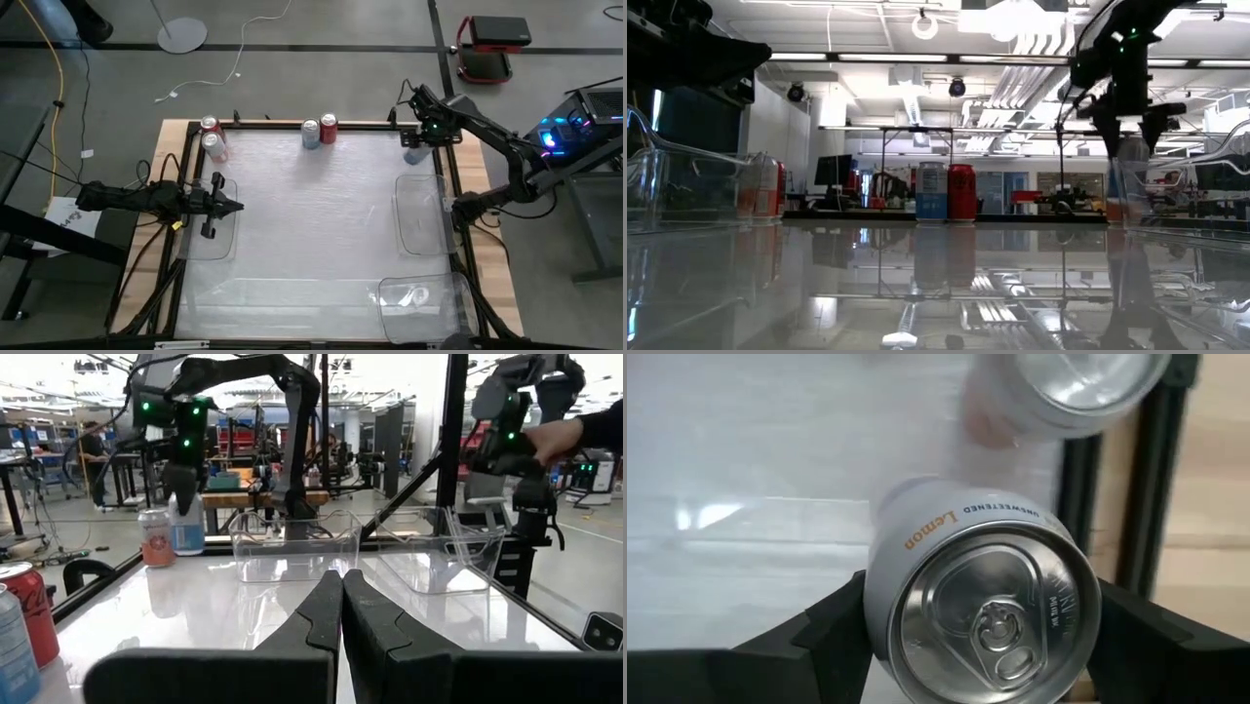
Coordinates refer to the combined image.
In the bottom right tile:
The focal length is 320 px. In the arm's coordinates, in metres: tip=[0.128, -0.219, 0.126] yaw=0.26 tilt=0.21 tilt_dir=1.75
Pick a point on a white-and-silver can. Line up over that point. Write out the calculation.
White-and-silver can: pixel (982, 598)
Spot straight below the gripper: (975, 583)
Offset right in the image ≈ -0.002 m
Offset up in the image ≈ 0.008 m (measured in the arm's xy plane; from this camera angle, the point appears below the landing spot)
Image right, in the arm's axes = (cos(yaw), sin(yaw)) = (cos(0.26), sin(0.26)) = (0.966, 0.257)
Image up, in the arm's axes = (-sin(yaw), cos(yaw)) = (-0.257, 0.966)
Move = offset right · image right + offset up · image up = -0.002 · (0.966, 0.257) + 0.008 · (-0.257, 0.966) = (-0.004, 0.007) m
New position = tip + move = (0.128, -0.219) + (-0.004, 0.007) = (0.124, -0.212) m
Distance to move = √((-0.004)² + 0.007²) = 0.008 m
Lined up before the move (within 0.02 m)? 0.008 < 0.02, so yes
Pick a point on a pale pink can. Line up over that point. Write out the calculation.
Pale pink can: pixel (1065, 384)
Spot straight below the gripper: (975, 583)
Offset right in the image ≈ 0.037 m
Offset up in the image ≈ 0.073 m
Image right, in the arm's axes = (cos(yaw), sin(yaw)) = (cos(0.26), sin(0.26)) = (0.966, 0.257)
Image up, in the arm's axes = (-sin(yaw), cos(yaw)) = (-0.257, 0.966)
Move = offset right · image right + offset up · image up = 0.037 · (0.966, 0.257) + 0.073 · (-0.257, 0.966) = (0.017, 0.080) m
New position = tip + move = (0.128, -0.219) + (0.017, 0.080) = (0.145, -0.139) m
Distance to move = √(0.017² + 0.080²) = 0.082 m
Lined up before the move (within 0.02 m)? 0.082 ≥ 0.02, so no
